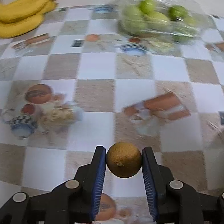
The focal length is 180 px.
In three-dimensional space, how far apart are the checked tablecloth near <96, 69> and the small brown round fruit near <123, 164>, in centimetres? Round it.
22 centimetres.
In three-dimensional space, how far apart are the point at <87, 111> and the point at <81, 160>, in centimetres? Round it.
8 centimetres.
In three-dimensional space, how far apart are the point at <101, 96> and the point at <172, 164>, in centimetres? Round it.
15 centimetres.
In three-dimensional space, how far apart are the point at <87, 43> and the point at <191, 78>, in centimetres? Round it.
21 centimetres.
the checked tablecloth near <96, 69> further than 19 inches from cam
No.
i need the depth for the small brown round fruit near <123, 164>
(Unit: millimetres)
112 millimetres.
